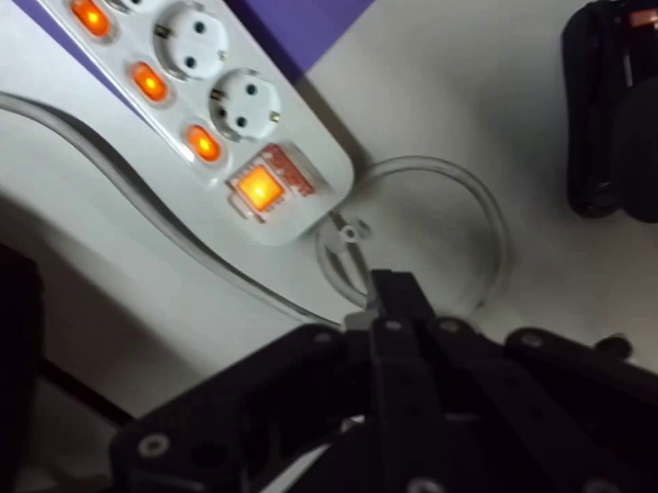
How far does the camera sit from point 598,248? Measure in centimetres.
36.2 centimetres
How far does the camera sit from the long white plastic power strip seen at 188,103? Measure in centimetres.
27.2 centimetres
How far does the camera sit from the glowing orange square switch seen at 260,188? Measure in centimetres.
28.6 centimetres
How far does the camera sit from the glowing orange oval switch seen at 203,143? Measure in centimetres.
27.7 centimetres
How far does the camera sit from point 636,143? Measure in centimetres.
28.6 centimetres
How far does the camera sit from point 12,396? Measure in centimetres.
31.3 centimetres
